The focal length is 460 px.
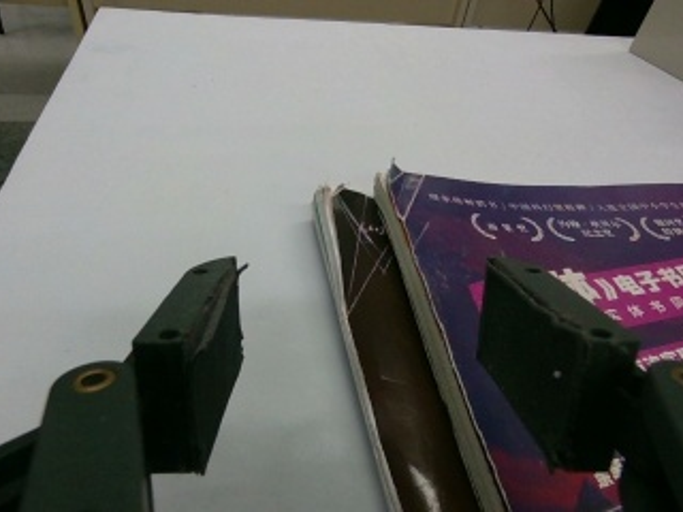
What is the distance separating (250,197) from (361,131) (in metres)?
0.085

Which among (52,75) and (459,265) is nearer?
(459,265)

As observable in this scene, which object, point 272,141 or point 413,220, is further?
point 272,141

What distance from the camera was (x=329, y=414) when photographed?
131 mm

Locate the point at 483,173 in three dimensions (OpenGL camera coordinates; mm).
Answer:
(71, 41, -235)

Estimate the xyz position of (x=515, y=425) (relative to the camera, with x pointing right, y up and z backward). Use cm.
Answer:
(4.4, -4.3, -12.0)

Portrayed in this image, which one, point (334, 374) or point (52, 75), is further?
point (52, 75)

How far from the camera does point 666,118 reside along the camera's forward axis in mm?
316

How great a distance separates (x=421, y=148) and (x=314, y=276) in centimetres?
11.2

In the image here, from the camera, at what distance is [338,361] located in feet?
0.473

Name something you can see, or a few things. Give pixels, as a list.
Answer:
- purple magazine (622, 314)

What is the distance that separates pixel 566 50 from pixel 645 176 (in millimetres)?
198

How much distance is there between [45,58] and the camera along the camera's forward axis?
1.727 m

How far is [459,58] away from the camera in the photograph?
352mm

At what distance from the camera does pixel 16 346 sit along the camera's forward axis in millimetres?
134

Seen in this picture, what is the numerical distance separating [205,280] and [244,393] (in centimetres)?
5.8

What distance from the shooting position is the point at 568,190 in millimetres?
209

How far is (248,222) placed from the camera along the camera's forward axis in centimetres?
18.6
